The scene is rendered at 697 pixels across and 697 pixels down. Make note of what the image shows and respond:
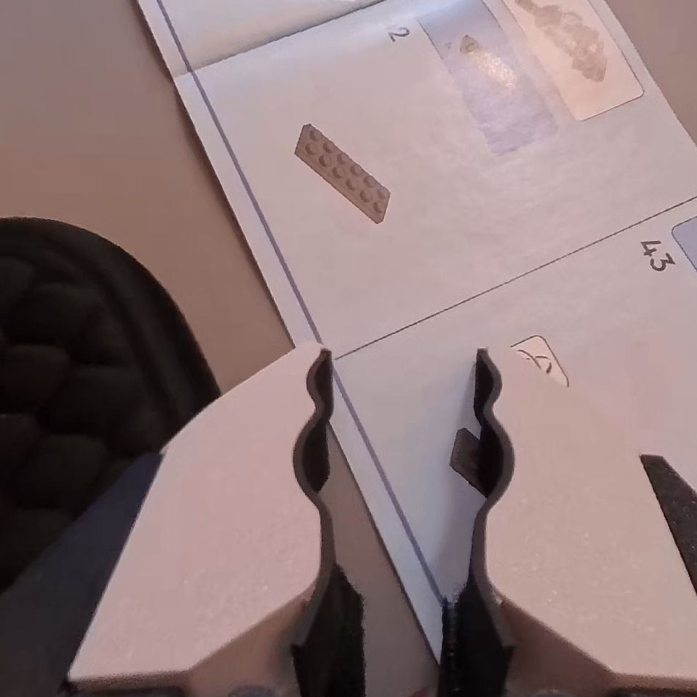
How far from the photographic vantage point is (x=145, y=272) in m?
0.154

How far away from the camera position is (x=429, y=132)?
0.559ft

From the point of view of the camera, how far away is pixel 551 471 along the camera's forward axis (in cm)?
8.7

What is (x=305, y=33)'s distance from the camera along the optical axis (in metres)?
0.187

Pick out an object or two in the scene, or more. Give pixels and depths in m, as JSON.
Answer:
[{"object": "open instruction booklet", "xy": [395, 84], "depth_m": 0.177}]

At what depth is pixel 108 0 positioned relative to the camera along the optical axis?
198 millimetres

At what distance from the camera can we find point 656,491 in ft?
0.268

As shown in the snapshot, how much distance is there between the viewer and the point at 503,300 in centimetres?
15.0

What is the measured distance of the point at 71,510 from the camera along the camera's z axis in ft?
0.404
